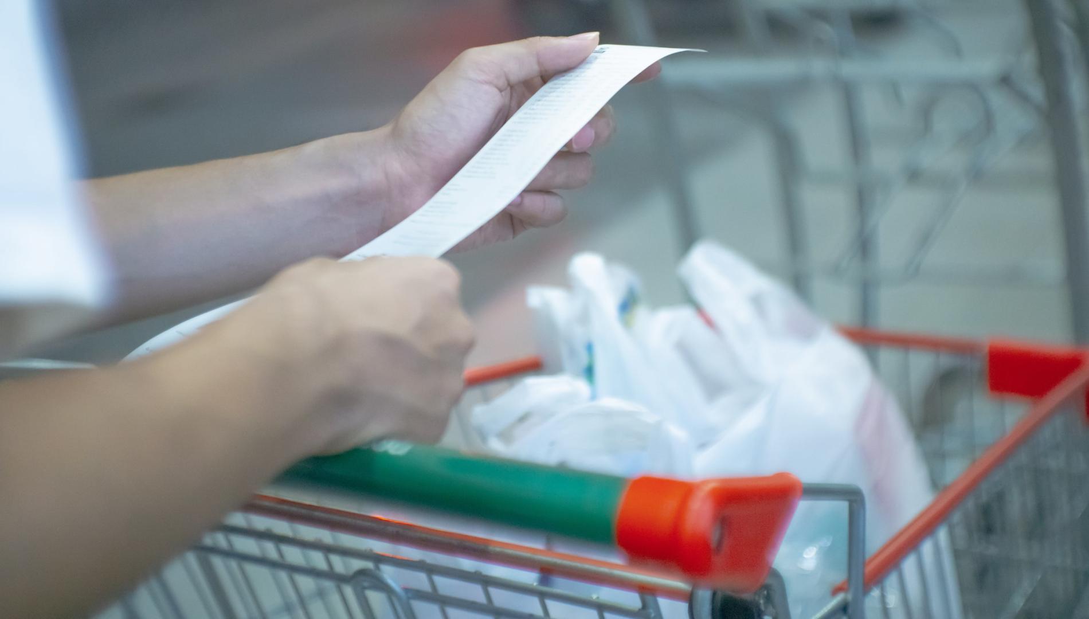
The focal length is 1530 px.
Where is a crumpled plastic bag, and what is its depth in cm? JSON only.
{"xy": [580, 430], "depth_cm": 85.3}
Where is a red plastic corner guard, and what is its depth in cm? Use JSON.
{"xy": [708, 525], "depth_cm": 58.6}
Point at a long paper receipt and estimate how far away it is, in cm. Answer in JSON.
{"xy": [490, 167], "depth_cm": 78.5}
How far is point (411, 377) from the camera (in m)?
0.653
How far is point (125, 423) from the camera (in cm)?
56.7
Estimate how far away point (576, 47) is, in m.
0.830
